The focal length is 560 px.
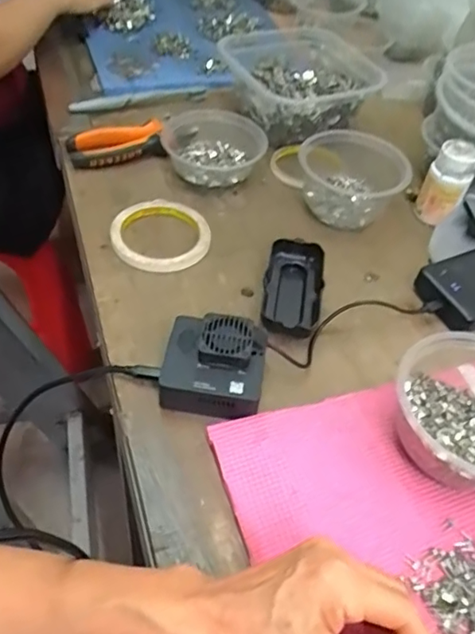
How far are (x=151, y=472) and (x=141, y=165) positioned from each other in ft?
1.225

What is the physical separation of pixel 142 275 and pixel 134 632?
31.1 centimetres

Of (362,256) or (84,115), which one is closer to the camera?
(362,256)

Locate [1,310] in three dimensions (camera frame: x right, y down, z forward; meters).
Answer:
(-0.327, -0.009, 0.770)

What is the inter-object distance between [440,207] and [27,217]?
22.97 inches

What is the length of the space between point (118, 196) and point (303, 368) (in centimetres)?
26.8

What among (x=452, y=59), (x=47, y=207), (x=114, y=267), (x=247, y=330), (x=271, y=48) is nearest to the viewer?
(x=247, y=330)

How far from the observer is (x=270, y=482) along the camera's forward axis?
1.294 feet

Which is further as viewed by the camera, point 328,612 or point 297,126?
point 297,126

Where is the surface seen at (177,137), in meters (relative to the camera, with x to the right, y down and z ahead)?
(-0.069, -0.206, 0.642)

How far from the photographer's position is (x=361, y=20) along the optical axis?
0.883 metres

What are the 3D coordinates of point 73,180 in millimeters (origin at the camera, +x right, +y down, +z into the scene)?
(-176, -147, 600)

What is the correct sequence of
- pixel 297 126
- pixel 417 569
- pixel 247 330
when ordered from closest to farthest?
pixel 417 569
pixel 247 330
pixel 297 126

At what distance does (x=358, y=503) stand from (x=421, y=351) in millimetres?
118

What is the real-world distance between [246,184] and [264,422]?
0.300 meters

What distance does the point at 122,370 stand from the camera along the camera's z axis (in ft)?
1.464

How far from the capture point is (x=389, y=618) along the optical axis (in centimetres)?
28.6

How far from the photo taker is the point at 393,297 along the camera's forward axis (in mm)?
548

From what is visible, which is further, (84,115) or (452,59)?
(84,115)

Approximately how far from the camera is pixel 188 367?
427 millimetres

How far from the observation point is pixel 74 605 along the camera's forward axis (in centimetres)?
29.2

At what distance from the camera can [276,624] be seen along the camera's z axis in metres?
0.277

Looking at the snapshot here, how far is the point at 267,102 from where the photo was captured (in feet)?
2.124
